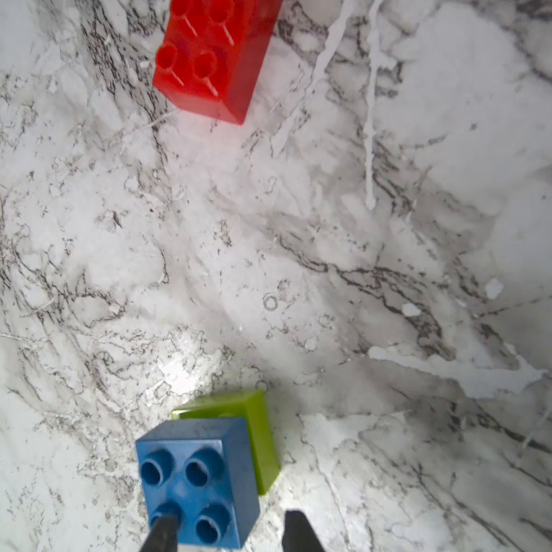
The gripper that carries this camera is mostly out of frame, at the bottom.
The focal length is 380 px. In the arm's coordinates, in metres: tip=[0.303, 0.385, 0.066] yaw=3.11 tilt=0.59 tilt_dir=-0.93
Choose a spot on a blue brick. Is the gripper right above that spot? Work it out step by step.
Blue brick: at (197, 466)
Spot straight below the gripper: (259, 498)
Offset right in the picture ≈ -0.015 m
Offset up in the picture ≈ 0.012 m
Picture right, in the arm's axes = (cos(yaw), sin(yaw)) = (cos(3.11), sin(3.11)) = (-1.000, 0.032)
Picture up, in the arm's axes = (-sin(yaw), cos(yaw)) = (-0.032, -1.000)
Move = offset right · picture right + offset up · picture up = -0.015 · (-1.000, 0.032) + 0.012 · (-0.032, -1.000) = (0.015, -0.012) m
New position = tip + move = (0.303, 0.385) + (0.015, -0.012) = (0.318, 0.373) m
Length of the move = √(0.015² + (-0.012)²) = 0.019 m
Lined up (within 0.02 m)? 0.019 < 0.02, so yes
